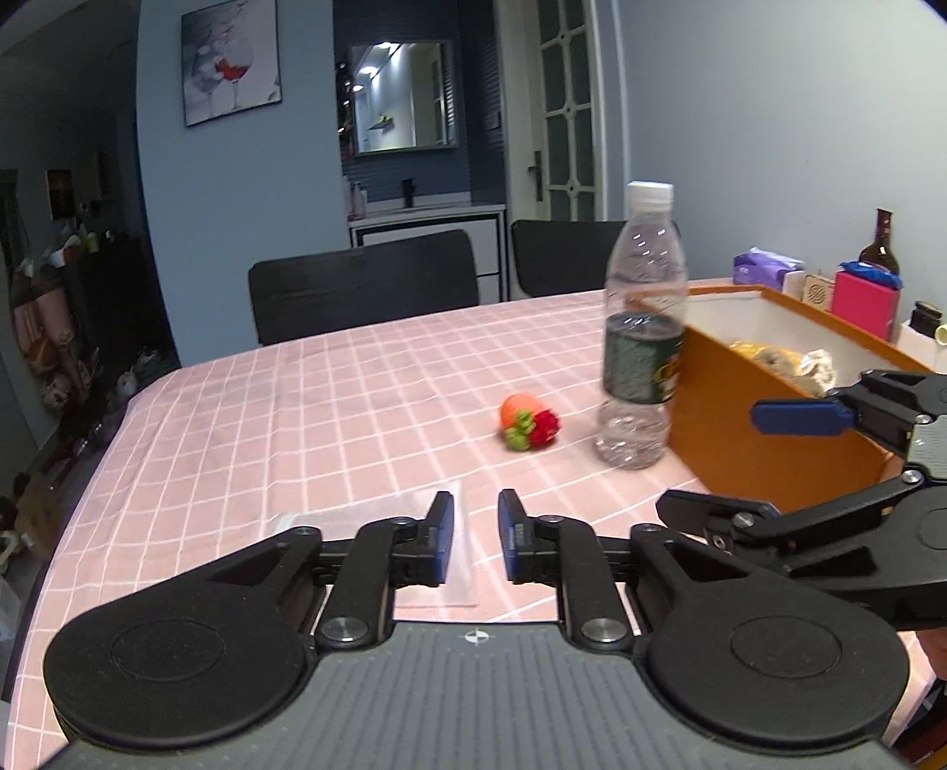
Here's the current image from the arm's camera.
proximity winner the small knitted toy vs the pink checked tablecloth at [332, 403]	The small knitted toy.
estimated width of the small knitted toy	51 millimetres.
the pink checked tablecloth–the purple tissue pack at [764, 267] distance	887 millimetres.
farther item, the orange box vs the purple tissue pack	The purple tissue pack.
